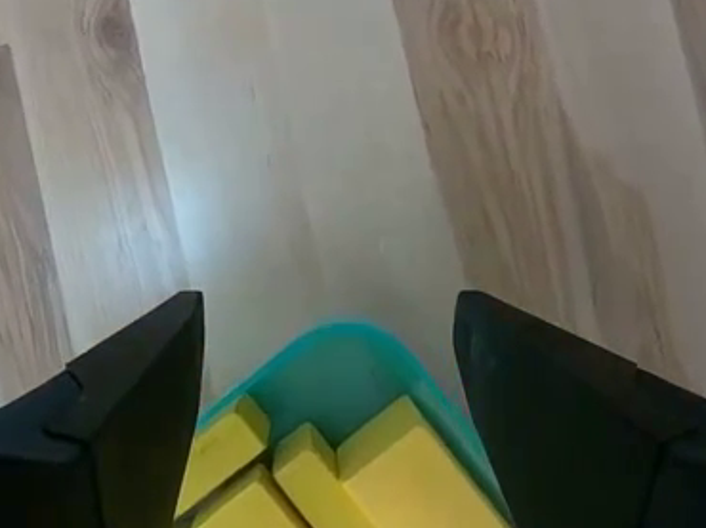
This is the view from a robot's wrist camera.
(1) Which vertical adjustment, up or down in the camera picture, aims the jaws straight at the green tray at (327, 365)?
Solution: down
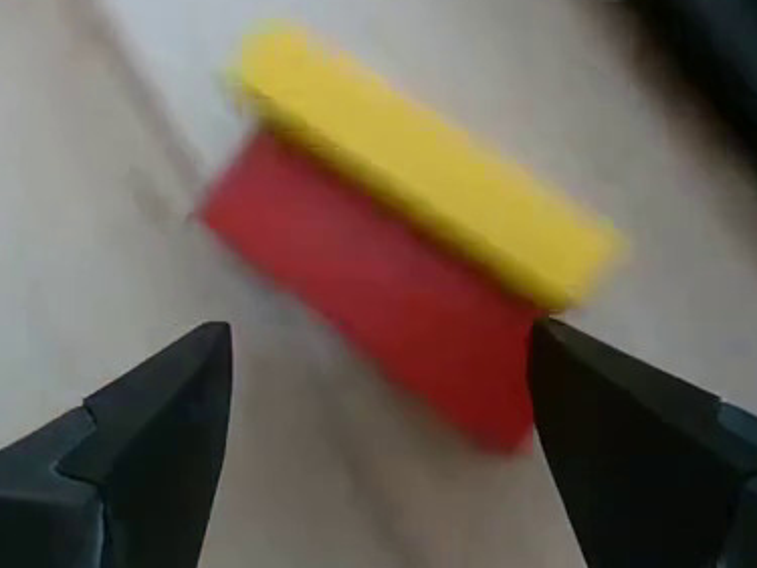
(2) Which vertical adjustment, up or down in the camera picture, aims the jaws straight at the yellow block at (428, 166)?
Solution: up
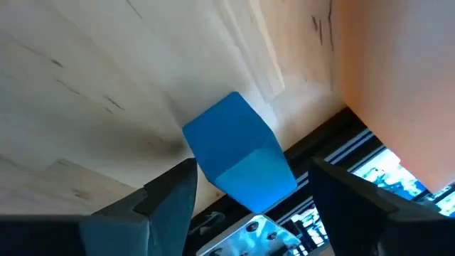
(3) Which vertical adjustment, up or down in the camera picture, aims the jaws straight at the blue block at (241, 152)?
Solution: up
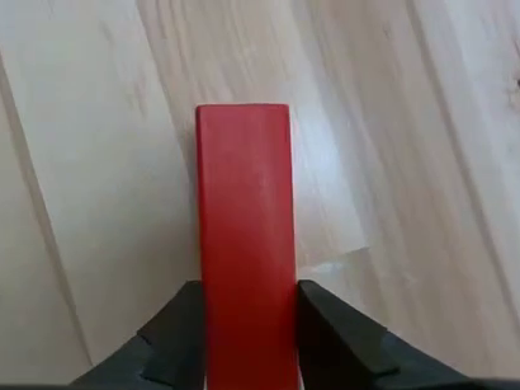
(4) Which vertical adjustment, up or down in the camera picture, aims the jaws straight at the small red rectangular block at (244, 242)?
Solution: up
